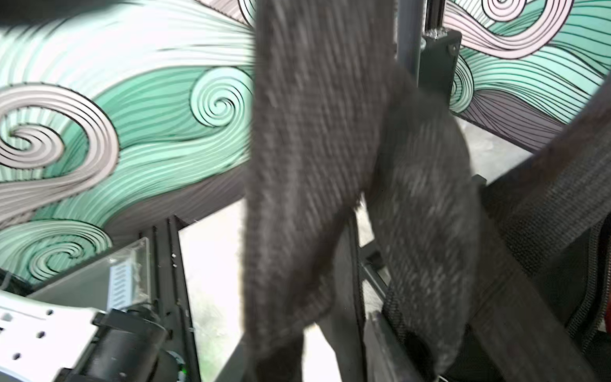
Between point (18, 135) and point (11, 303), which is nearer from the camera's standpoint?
point (11, 303)

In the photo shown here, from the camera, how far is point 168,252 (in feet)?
1.72

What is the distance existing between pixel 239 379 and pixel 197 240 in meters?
0.52

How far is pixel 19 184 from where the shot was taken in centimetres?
44.1

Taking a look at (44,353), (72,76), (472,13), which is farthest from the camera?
(472,13)

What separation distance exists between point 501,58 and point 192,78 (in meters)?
0.64

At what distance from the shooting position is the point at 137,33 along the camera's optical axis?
0.40 m

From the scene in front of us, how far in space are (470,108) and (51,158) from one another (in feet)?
2.90

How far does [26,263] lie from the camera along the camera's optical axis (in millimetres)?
519

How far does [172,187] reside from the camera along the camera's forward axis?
56.2cm

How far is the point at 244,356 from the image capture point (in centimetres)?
7.4

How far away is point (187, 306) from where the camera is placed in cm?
44.6

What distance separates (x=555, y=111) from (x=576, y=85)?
0.06 m

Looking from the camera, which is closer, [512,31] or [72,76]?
[72,76]

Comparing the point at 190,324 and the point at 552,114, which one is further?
the point at 552,114

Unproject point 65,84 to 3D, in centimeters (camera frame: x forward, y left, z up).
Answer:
(39.5, 35.8, 15.0)

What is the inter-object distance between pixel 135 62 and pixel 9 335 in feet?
1.16

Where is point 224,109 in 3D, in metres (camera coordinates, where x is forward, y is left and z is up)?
(0.527, 0.163, 0.154)

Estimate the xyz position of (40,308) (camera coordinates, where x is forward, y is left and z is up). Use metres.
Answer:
(0.274, 0.262, -0.108)

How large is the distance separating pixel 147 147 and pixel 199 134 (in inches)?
3.74

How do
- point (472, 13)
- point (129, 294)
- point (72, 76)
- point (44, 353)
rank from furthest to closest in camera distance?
point (472, 13) > point (129, 294) > point (72, 76) > point (44, 353)

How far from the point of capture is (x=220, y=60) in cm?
47.5

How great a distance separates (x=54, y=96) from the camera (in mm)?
397
